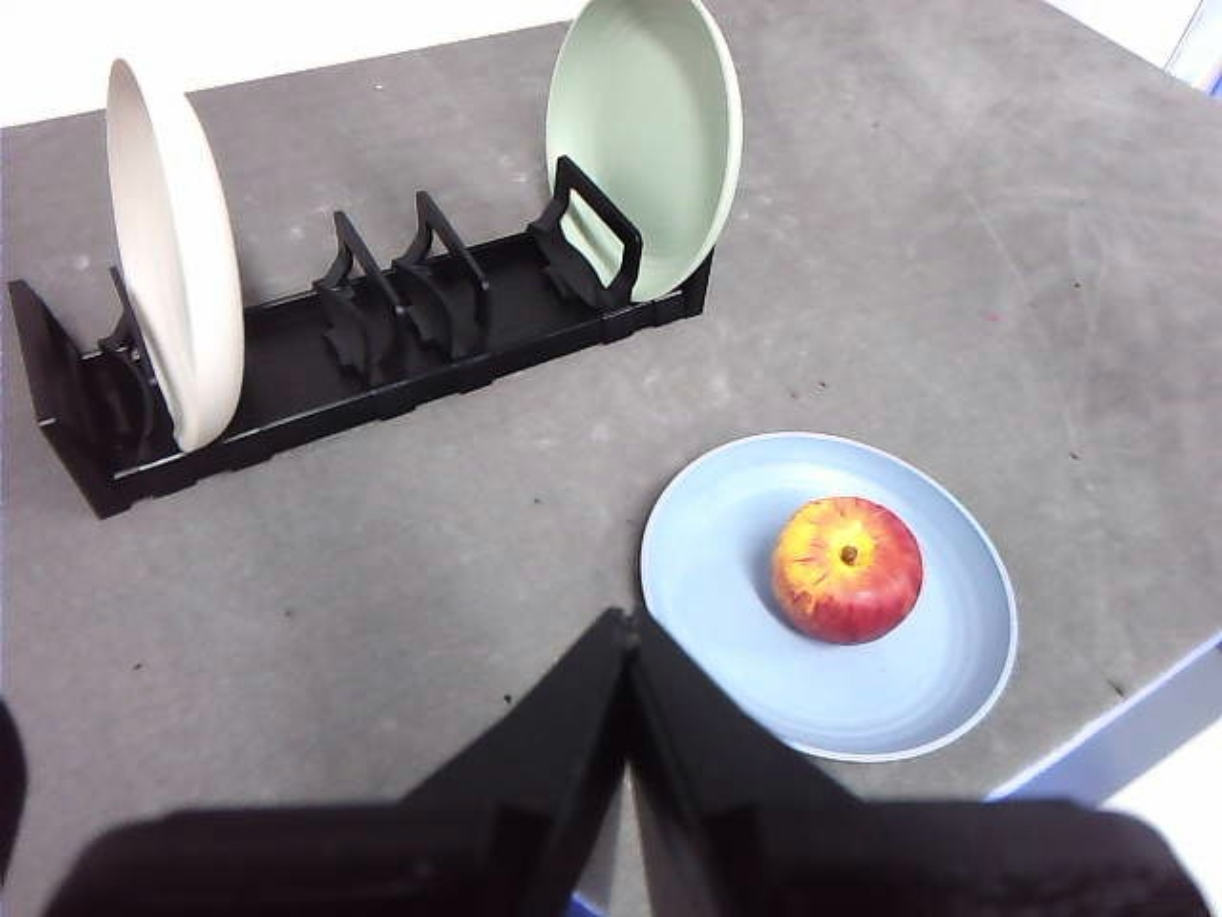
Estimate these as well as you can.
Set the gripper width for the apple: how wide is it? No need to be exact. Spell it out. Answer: Seven centimetres
